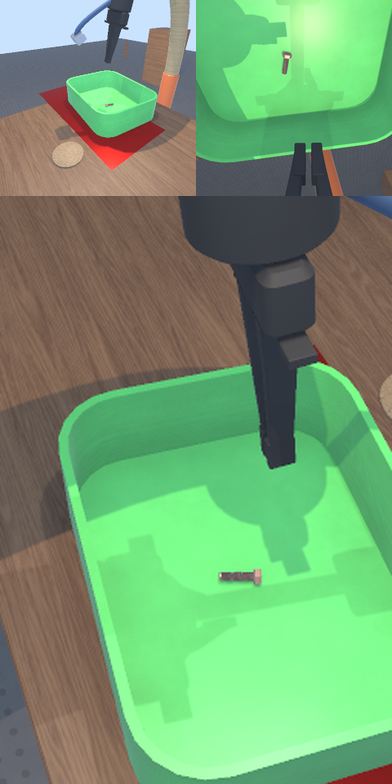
Prompt: Would the bolt at column 286, row 62 be farther from the viewpoint than point column 376, row 169? Write 1 for yes and 0 for no.
Response: 0

Prompt: The bin at column 246, row 86 closer than 400 mm to the lens? Write 1 for yes and 0 for no.
Response: 1

Prompt: Looking at this photo, what's the depth of point column 310, row 46? No need to be exact. Tell me briefly.
Response: Roughly 261 mm.

